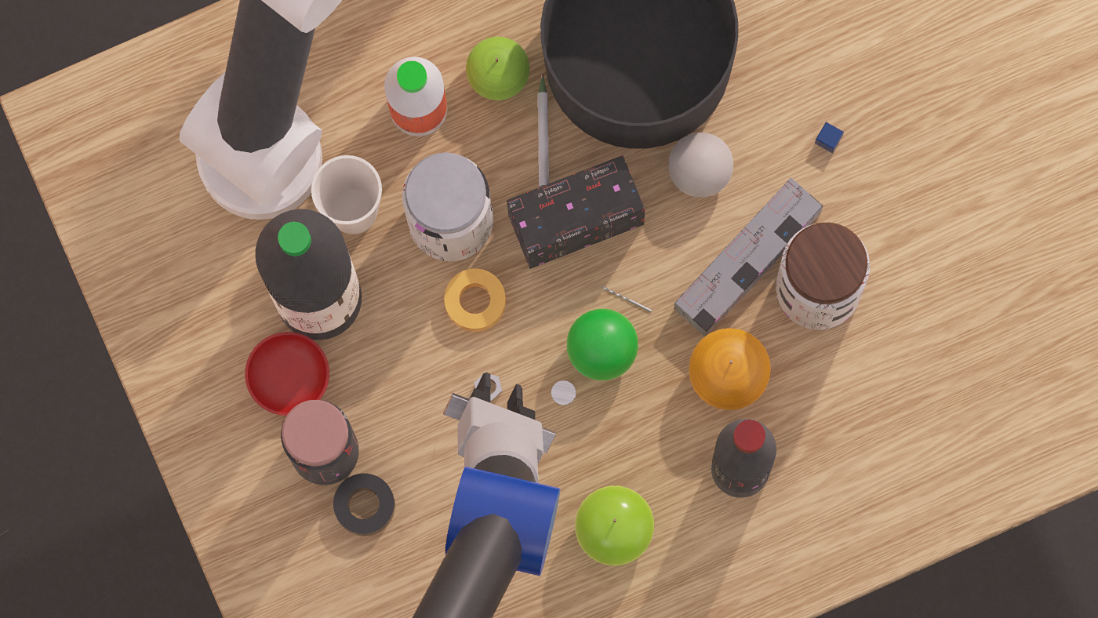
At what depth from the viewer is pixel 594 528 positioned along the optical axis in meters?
3.607

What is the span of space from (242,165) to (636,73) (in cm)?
43.7

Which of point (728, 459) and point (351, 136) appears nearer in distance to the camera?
point (728, 459)

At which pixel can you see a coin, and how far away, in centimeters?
(563, 392), 370.0 centimeters

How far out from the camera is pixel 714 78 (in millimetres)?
3755

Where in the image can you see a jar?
[320,441]

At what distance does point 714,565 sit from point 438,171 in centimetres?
48.9

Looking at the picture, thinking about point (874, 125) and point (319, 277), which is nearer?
point (319, 277)

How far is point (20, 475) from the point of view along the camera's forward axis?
4551 mm

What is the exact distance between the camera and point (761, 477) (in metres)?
3.559

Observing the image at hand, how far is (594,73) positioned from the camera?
12.330 ft

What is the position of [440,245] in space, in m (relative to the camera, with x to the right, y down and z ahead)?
(-0.109, -0.064, 3.642)

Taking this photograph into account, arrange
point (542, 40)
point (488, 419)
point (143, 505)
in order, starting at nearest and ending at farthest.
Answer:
point (488, 419) → point (542, 40) → point (143, 505)

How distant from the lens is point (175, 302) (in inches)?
146.65

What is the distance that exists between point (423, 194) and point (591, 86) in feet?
0.853

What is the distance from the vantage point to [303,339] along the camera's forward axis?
370.0cm

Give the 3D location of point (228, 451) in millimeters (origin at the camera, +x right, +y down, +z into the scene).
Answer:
(-327, 145, 3696)

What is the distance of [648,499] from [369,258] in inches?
14.96

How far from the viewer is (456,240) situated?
3622 mm
